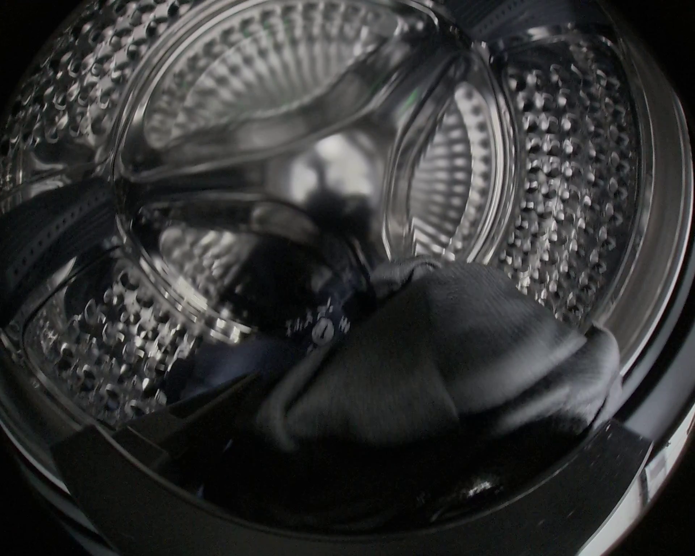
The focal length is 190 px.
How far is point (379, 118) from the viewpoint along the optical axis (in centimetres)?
13.1

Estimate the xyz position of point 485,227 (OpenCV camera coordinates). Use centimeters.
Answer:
(21.7, -7.7, 24.9)

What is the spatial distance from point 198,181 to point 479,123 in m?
0.349

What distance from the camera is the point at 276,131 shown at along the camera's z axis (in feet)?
0.412

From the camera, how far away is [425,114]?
0.137 meters

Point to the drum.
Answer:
(565, 145)

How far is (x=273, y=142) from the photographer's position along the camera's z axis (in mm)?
129

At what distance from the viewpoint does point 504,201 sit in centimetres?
21.6

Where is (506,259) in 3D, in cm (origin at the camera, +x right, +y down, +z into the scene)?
(24.0, -2.5, 23.0)

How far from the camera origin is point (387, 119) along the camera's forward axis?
0.132m

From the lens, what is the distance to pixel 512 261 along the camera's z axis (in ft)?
0.730

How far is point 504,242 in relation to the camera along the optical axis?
0.755ft
